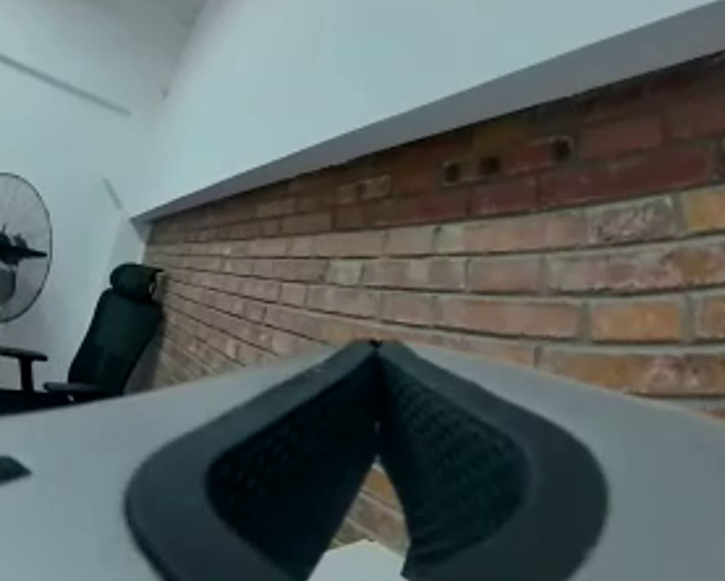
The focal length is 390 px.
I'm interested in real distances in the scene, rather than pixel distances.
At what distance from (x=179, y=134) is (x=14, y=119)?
1.341 m

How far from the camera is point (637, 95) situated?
400 millimetres

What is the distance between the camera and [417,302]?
2.182ft

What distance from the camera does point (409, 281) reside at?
68.4cm

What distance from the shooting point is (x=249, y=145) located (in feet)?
3.192

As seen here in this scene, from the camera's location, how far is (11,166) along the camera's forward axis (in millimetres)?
1905

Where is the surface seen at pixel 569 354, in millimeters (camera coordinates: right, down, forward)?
(248, 89, 469)

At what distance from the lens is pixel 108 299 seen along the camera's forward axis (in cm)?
184.0

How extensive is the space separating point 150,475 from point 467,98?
535 millimetres

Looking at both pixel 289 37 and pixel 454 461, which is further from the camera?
pixel 289 37

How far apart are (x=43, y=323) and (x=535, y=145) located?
2.717 meters

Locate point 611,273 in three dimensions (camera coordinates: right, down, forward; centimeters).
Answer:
(29.5, -0.5, 43.5)

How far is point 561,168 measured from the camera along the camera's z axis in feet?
1.596

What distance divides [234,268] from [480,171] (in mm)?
893

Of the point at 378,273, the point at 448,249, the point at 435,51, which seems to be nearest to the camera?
the point at 435,51

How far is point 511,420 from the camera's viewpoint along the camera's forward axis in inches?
3.22

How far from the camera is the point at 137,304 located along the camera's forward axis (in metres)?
1.736

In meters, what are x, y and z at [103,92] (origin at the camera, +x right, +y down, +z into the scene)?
(-1.810, -1.215, 2.179)

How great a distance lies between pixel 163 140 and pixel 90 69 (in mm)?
971

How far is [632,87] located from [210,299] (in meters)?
1.326

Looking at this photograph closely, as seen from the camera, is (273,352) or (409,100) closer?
(409,100)

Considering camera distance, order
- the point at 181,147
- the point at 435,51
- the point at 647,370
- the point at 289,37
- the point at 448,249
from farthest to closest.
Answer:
the point at 181,147 → the point at 289,37 → the point at 448,249 → the point at 435,51 → the point at 647,370

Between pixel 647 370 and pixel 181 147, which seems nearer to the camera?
pixel 647 370
